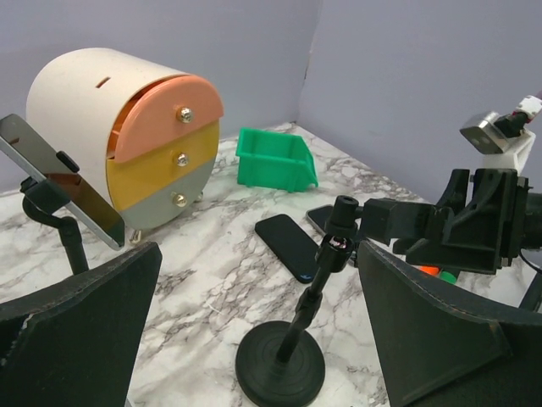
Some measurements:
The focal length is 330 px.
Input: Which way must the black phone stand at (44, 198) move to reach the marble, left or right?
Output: right
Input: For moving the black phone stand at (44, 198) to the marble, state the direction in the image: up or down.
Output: down
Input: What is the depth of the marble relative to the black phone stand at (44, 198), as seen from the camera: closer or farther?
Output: farther
